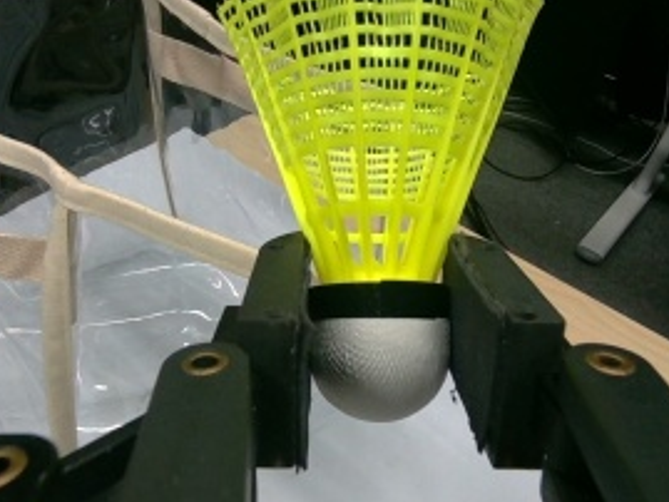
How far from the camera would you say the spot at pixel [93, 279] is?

about 411 millimeters

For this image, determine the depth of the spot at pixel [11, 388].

about 340 millimeters

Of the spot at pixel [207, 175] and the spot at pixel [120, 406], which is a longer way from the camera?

the spot at pixel [207, 175]

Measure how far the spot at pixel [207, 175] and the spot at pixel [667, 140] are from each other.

about 1366 millimeters

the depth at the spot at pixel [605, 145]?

about 1711 millimeters

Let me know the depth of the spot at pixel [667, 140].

about 1417 millimeters

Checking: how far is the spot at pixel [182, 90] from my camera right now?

about 376 millimeters

